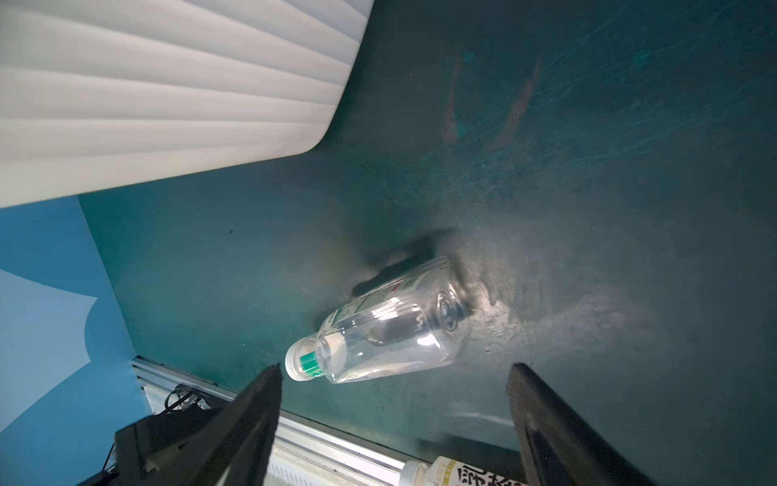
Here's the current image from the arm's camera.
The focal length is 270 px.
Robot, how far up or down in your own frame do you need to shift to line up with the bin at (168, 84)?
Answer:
Up 8.9 cm
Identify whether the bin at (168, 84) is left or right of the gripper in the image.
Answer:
Left
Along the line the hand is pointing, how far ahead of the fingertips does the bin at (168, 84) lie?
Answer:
7.0 cm
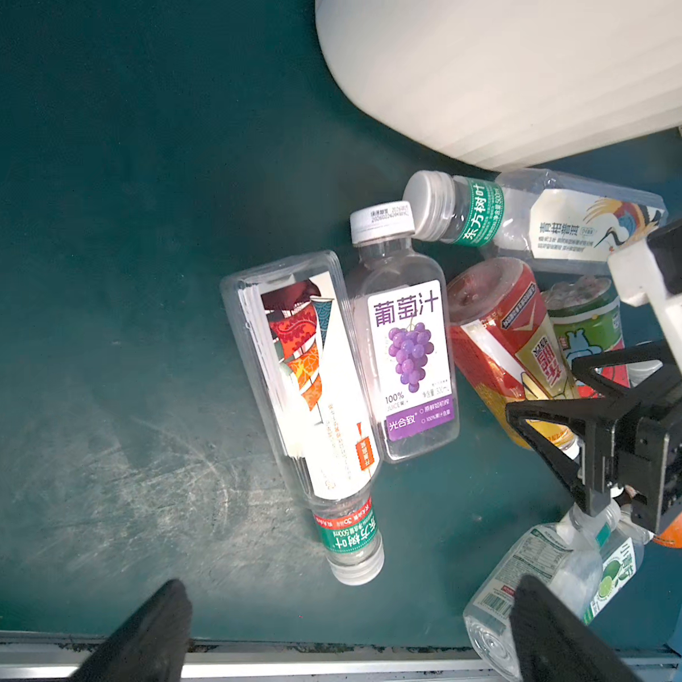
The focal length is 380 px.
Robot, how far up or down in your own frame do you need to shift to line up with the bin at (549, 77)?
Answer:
Up 11.7 cm
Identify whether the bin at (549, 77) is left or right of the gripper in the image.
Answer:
Right
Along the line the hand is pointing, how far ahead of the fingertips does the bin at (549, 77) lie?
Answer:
14.6 cm
